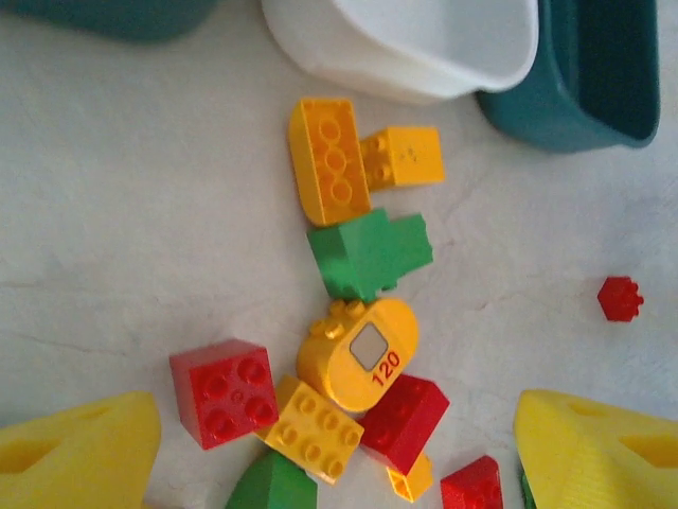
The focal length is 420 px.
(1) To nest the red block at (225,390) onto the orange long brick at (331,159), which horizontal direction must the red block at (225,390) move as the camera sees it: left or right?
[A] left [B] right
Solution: B
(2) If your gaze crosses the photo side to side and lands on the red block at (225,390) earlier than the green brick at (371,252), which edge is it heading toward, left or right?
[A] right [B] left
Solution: A
